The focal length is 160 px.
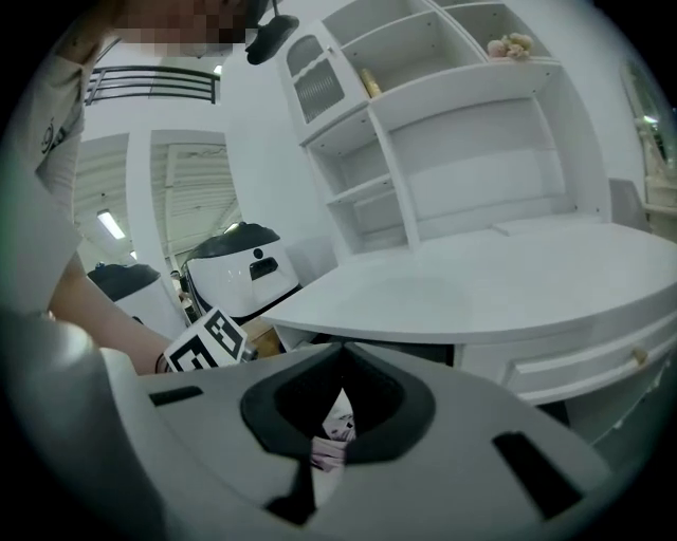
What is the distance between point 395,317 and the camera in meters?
0.20

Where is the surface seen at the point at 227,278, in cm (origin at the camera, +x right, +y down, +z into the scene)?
(-49.9, 4.6, 62.0)

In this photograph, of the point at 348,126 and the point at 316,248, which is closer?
the point at 348,126

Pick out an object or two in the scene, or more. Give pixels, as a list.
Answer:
- umbrella (335, 429)

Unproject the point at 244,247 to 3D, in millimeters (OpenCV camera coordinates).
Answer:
(-444, -94, 672)

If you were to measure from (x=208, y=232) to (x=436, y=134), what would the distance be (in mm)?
6142

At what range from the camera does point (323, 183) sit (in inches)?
22.32

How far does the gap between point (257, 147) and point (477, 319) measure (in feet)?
5.30

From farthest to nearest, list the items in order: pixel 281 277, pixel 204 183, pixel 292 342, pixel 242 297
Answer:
pixel 204 183, pixel 281 277, pixel 242 297, pixel 292 342

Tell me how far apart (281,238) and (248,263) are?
1.717ft

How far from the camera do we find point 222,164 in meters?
2.06

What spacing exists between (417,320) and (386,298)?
83 mm

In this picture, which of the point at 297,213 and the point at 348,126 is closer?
the point at 348,126

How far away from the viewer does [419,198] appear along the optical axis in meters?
0.60

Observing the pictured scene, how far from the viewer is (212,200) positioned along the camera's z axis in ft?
9.89

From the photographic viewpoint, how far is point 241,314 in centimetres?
64.4

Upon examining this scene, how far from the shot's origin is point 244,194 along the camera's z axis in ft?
4.31

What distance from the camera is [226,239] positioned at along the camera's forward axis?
62.4 centimetres
